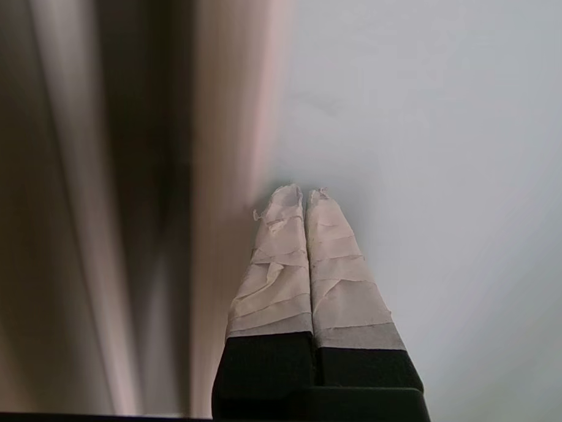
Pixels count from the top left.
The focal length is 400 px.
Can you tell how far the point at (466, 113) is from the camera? Maybe 177mm.
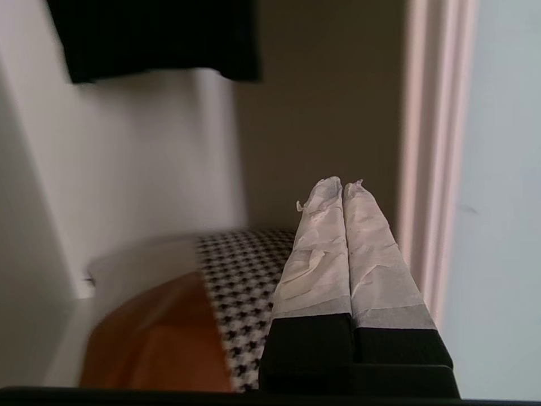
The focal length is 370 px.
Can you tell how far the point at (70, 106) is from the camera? Maybe 664mm.
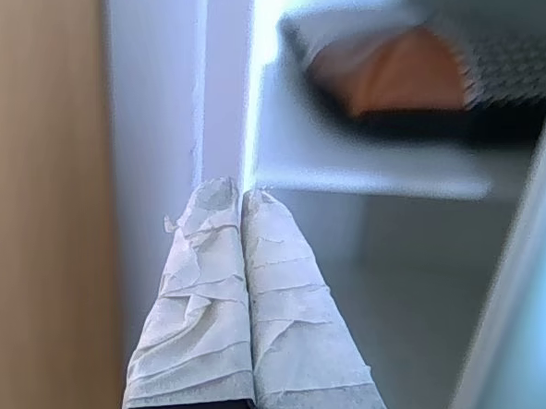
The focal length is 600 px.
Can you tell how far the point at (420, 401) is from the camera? Maybe 1053mm.
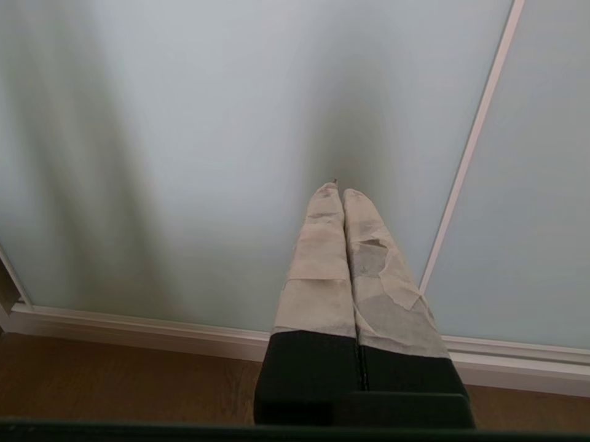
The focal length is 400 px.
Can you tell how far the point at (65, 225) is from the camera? Maybe 736mm.
